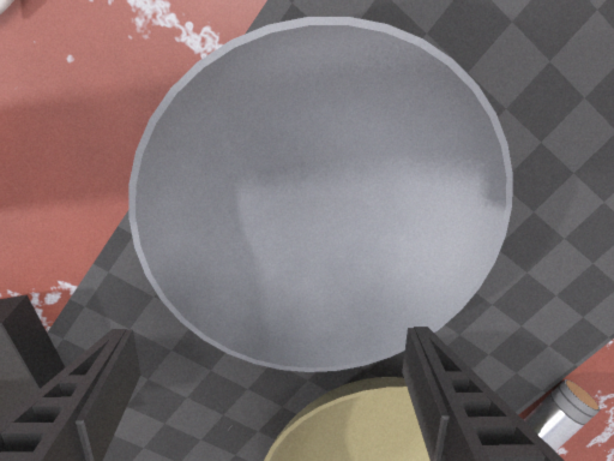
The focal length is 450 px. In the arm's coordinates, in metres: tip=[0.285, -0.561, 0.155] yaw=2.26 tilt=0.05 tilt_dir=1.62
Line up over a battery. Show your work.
Battery: at (563, 413)
Going straight down, the gripper lands at: (272, 201)
Error right in the picture ≈ 0.188 m
Error up in the picture ≈ -0.148 m
Picture right, in the arm's axes = (cos(yaw), sin(yaw)) = (cos(2.26), sin(2.26)) = (-0.636, 0.772)
Picture up, in the arm's axes = (-sin(yaw), cos(yaw)) = (-0.772, -0.636)
Move = error right × picture right + error up × picture up = 0.188 × (-0.636, 0.772) + (-0.148) × (-0.772, -0.636) = (-0.005, 0.239) m
Target = tip + move = (0.285, -0.561) + (-0.005, 0.239) = (0.280, -0.322) m
Distance to move = √((-0.005)² + 0.239²) = 0.239 m
Lined up before moving (within 0.02 m)? 0.239 ≥ 0.02, so no
